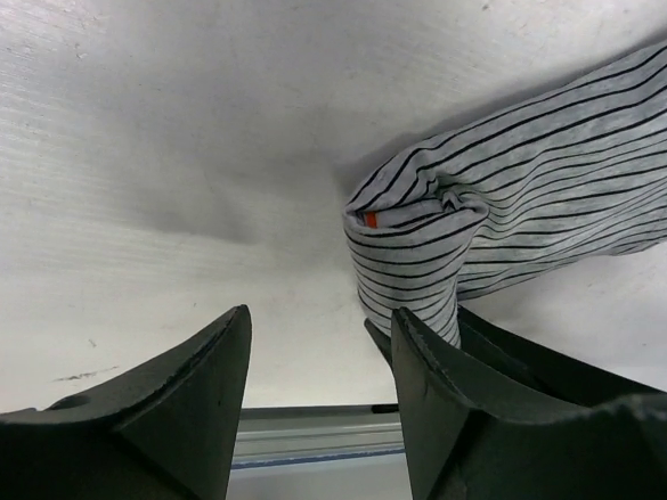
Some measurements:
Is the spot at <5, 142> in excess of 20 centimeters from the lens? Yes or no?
no
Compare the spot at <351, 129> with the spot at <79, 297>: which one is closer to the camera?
the spot at <351, 129>
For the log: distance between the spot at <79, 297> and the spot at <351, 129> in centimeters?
12.0 centimeters
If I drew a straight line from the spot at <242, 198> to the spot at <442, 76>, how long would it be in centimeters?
7.5 centimeters
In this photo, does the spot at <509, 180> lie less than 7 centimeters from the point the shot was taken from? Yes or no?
no
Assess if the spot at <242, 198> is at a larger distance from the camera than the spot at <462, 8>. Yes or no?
yes
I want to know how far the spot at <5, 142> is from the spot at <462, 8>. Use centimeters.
12.8 centimeters
